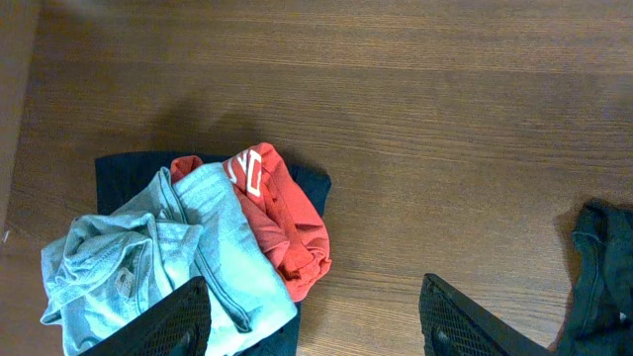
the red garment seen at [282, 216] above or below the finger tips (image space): above
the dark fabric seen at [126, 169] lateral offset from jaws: left by 0.227 m
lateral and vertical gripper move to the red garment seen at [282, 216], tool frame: left by 0.036 m / down by 0.108 m
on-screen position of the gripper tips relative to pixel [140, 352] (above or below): above
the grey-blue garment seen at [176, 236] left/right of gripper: left
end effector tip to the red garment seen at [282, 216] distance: 0.239 m
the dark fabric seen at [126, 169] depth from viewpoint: 0.379 m
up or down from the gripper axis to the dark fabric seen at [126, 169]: down
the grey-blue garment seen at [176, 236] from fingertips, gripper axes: left by 0.118 m / down by 0.090 m / forward by 0.149 m
